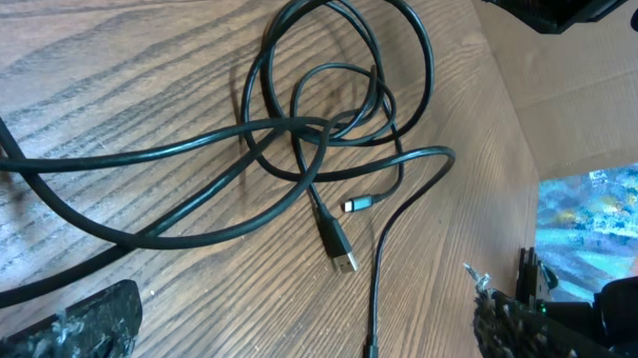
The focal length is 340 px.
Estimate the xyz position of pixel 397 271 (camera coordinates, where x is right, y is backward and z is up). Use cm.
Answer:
(6.7, -29.6, -8.0)

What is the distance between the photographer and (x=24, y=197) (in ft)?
0.403

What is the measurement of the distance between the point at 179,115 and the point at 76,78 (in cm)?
4.7

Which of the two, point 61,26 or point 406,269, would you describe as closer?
point 61,26

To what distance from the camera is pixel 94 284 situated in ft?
0.434

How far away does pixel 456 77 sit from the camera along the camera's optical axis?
566mm

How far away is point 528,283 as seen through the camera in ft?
1.749

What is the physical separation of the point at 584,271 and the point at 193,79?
3.973 feet

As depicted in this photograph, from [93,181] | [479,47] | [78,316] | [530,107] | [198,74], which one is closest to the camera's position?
[78,316]

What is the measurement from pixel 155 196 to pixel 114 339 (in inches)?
3.43

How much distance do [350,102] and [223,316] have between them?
0.207 metres

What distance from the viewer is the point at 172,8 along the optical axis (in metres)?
0.190

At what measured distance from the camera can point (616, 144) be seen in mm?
818

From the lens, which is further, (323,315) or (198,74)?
(323,315)

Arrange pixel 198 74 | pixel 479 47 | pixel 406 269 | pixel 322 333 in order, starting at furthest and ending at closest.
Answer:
pixel 479 47 > pixel 406 269 > pixel 322 333 > pixel 198 74

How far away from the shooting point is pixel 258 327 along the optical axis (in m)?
0.183

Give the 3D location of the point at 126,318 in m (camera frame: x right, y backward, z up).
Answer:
(-0.050, -0.087, -0.036)

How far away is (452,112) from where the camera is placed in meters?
0.509

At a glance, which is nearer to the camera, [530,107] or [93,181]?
[93,181]

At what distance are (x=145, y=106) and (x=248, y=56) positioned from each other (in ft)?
0.278

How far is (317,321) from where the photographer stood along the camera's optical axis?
0.215 metres

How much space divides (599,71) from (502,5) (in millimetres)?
660

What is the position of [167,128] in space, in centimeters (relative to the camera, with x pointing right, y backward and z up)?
(-7.7, -17.1, 2.5)
